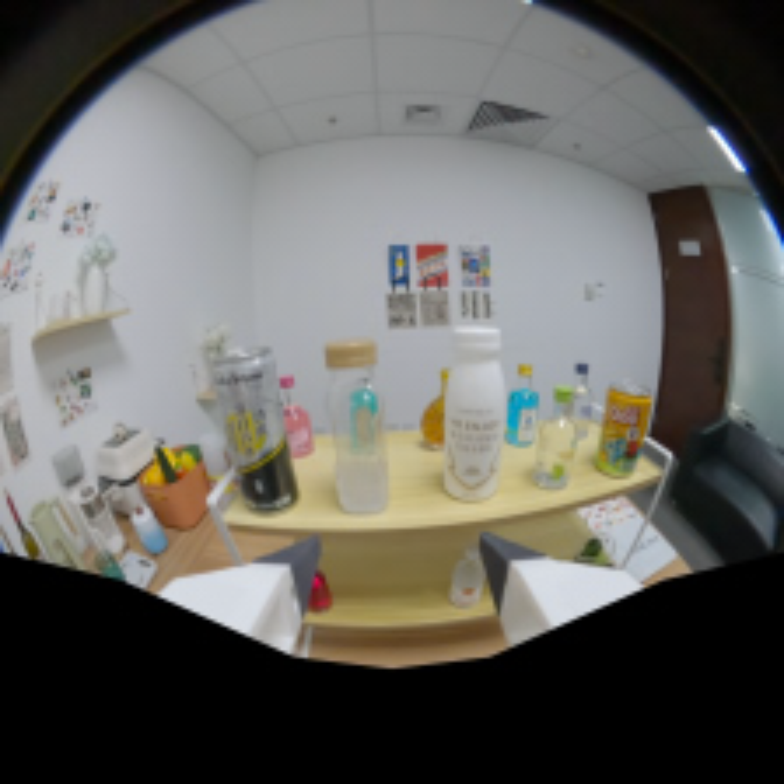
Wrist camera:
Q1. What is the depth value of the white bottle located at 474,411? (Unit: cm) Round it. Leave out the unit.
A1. 23

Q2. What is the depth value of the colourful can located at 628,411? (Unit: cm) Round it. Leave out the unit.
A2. 23

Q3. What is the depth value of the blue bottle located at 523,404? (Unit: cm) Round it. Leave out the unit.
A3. 34

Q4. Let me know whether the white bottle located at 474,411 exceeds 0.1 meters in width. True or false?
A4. False.

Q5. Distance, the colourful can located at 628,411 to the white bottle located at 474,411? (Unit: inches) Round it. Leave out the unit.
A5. 6

